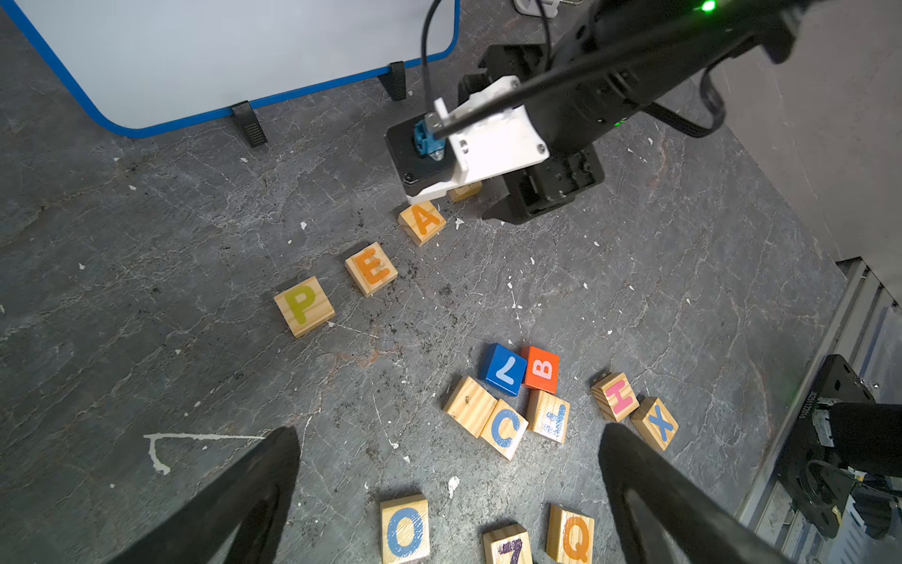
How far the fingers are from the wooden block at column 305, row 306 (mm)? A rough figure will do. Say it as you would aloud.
One hundred sixty-two millimetres

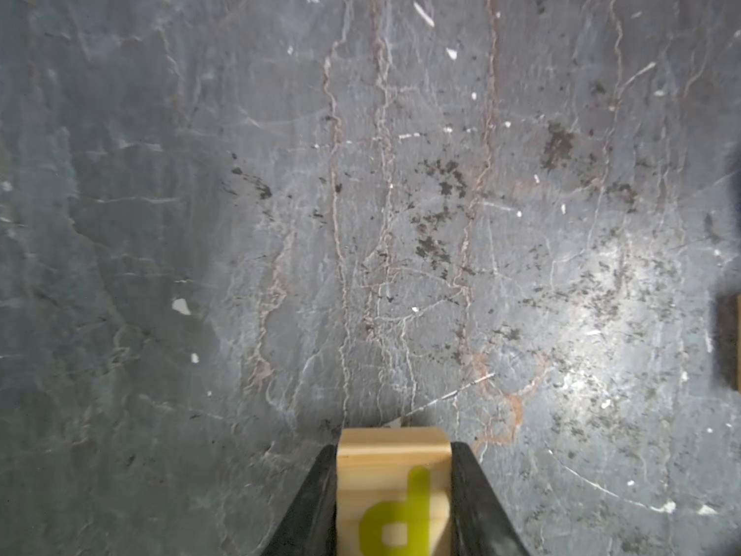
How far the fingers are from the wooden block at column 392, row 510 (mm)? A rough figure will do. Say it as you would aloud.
Fourteen millimetres

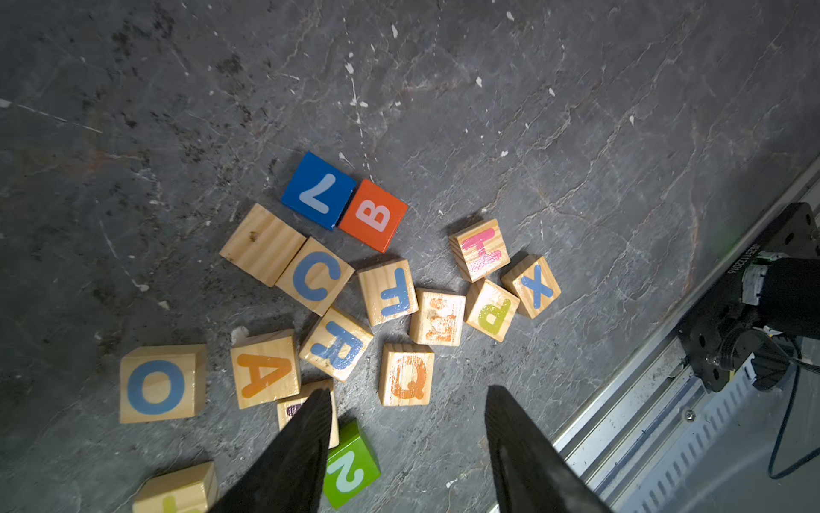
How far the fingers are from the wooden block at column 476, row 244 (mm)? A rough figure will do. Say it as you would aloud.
One hundred seven millimetres

